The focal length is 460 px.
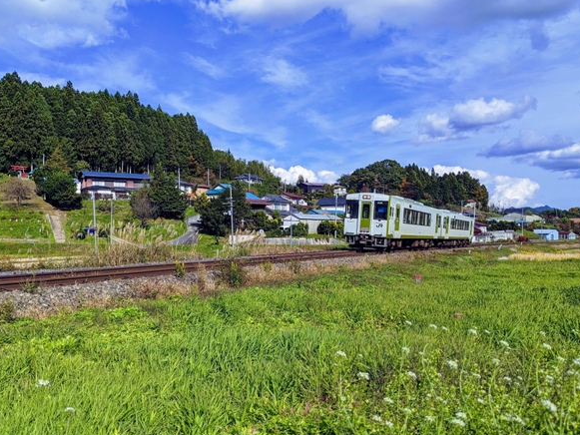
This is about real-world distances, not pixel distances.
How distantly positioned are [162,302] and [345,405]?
5947mm

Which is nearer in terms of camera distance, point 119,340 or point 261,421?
point 261,421

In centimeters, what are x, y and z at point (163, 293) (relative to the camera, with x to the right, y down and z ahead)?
(-275, 166, 974)

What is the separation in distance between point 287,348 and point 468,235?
1443 inches

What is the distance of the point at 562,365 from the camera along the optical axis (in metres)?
3.76

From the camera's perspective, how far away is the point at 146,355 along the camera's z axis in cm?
476

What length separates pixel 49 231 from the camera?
3825 centimetres

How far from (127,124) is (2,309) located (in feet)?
240

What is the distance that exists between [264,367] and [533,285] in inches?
453

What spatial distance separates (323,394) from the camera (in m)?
3.96

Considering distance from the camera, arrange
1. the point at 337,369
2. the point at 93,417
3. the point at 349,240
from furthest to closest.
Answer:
1. the point at 349,240
2. the point at 337,369
3. the point at 93,417

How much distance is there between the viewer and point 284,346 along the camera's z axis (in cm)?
521

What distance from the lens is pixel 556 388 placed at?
10.8ft

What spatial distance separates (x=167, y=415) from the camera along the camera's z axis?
11.2ft

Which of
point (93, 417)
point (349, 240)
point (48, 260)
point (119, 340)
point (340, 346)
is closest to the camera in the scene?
point (93, 417)

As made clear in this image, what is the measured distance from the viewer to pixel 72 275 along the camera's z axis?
34.3 feet

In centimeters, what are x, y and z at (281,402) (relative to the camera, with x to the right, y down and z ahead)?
(-7, 152, 372)

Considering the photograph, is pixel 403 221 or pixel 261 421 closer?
pixel 261 421

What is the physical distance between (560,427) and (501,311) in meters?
5.90

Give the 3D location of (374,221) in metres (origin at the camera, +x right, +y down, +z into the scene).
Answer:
(3.88, 0.21, 21.01)

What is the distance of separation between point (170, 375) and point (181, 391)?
1.24 ft

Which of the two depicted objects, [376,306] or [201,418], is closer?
[201,418]

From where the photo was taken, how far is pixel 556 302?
917cm
